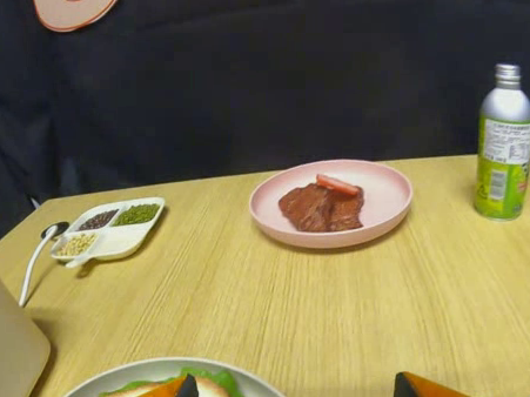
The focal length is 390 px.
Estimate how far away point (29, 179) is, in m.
0.889
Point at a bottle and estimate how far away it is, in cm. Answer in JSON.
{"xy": [508, 119], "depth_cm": 35.4}
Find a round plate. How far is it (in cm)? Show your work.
Position in the image: (388, 186)
Edge pixels: (249, 204), (409, 204)
Span in the image = 409 - 249 = 160 px
Physical span ~ 21.3 cm
Distance = focal length * physical span / span in the image = 390 * 21.3 / 160 = 51.9 cm
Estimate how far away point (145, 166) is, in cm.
84.7
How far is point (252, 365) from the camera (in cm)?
28.5
